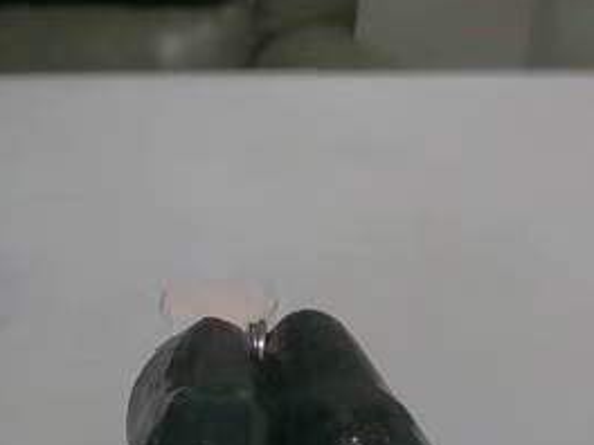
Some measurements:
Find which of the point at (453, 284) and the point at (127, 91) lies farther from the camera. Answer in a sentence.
It would be the point at (127, 91).
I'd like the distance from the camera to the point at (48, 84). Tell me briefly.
Approximately 33.9 inches.
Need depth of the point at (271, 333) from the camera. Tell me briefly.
Close to 3.8 inches.
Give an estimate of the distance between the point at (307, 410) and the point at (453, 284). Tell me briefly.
About 14.6 inches.
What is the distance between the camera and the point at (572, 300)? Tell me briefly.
Close to 16.9 inches.
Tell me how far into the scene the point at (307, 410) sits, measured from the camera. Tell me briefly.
Close to 2.8 inches.
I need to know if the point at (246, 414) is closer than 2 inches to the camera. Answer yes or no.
no
